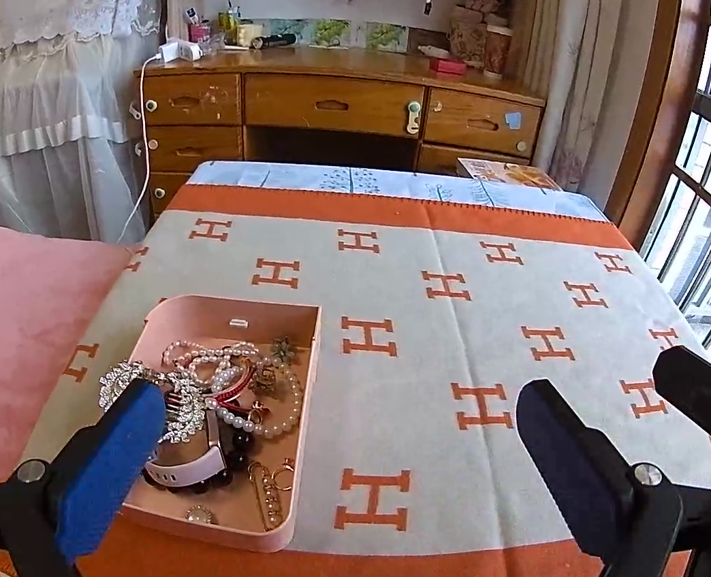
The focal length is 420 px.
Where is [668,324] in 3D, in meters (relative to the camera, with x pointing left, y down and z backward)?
(-0.376, 0.049, -0.399)

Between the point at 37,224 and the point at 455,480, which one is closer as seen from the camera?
the point at 455,480

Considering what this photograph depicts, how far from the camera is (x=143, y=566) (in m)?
0.189

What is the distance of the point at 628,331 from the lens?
1.276ft

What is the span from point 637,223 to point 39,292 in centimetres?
129.6

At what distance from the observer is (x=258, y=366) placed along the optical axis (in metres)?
0.313

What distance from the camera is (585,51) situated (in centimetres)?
86.1

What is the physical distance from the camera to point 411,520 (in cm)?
23.8

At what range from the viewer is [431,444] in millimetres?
284

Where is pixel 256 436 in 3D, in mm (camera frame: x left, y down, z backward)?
(68, 104, -275)

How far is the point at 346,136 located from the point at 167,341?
95.8 centimetres

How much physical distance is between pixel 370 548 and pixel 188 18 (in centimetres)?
154.0

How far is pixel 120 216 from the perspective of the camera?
1.206m

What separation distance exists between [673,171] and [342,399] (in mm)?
977

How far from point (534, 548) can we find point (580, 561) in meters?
0.038

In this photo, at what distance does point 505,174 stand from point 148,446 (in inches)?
38.73

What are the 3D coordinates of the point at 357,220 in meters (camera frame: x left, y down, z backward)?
(-0.002, -0.084, -0.513)

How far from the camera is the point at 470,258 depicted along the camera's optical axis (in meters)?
0.468

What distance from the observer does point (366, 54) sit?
4.099 ft

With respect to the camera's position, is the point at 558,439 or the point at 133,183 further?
the point at 133,183

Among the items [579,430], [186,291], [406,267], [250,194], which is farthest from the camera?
[250,194]

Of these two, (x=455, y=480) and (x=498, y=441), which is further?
(x=498, y=441)

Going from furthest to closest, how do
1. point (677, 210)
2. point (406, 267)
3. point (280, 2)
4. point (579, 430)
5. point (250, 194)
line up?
point (280, 2) → point (677, 210) → point (250, 194) → point (406, 267) → point (579, 430)
